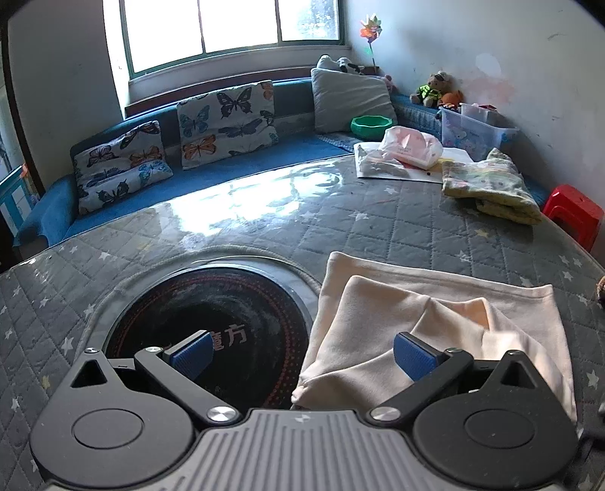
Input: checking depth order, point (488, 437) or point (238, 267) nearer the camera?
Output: point (488, 437)
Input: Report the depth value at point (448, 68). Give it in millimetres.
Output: about 1354 millimetres
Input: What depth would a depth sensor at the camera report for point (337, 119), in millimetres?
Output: about 1657 millimetres
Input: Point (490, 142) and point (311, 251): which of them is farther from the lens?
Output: point (490, 142)
